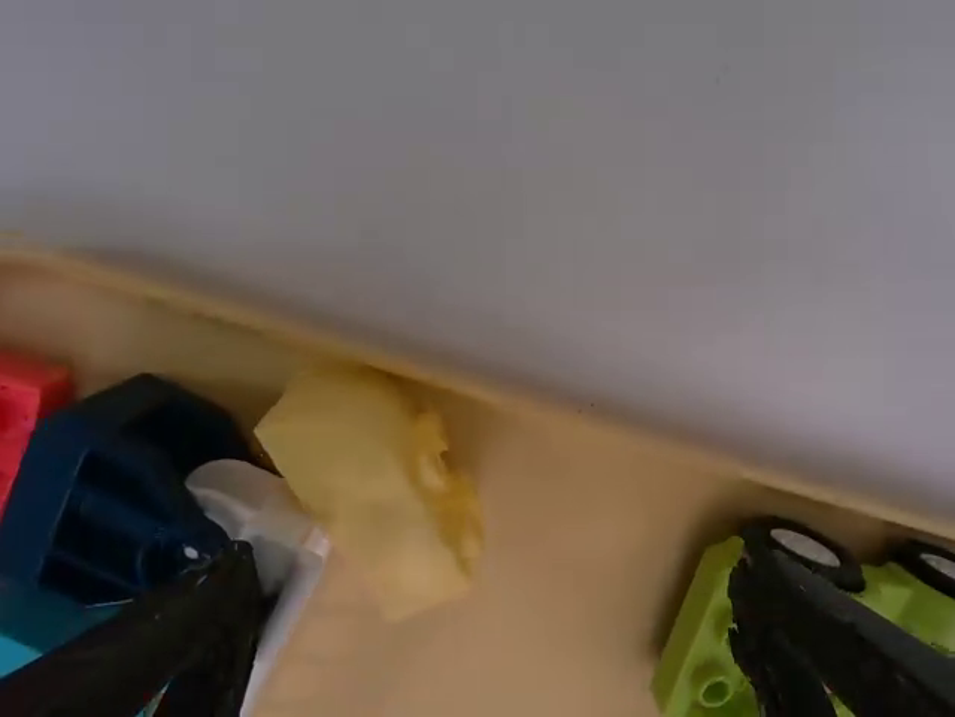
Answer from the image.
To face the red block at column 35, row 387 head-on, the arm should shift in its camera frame up.
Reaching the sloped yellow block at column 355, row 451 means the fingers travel 27 mm to the left, 8 mm up and 24 mm forward.
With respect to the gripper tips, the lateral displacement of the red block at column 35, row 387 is 93 mm to the left.
